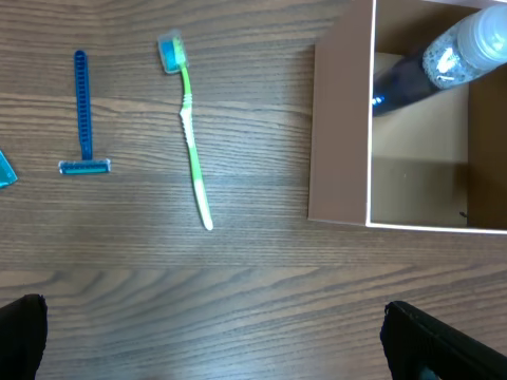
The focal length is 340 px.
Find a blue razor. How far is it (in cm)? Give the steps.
Pixel: (87, 167)
Edge pixels: (80, 51), (84, 173)
Size in pixels = √((84 − 80)² + (173 − 51)²) = 122 px
Real size ≈ 11.3 cm
Distance from the camera = focal length × real size / size in pixels = 340 × 11.3 / 122 = 31.5 cm
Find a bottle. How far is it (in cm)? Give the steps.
Pixel: (484, 41)
Edge pixels: (447, 29), (474, 78)
Size in pixels = √((474 − 447)² + (78 − 29)²) = 56 px
Real size ≈ 4.2 cm
Distance from the camera = focal length × real size / size in pixels = 340 × 4.2 / 56 = 25.5 cm
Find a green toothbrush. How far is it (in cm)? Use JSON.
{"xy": [171, 51], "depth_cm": 32.1}
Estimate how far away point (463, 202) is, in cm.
37.3
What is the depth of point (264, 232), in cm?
33.9
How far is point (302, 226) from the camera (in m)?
0.345
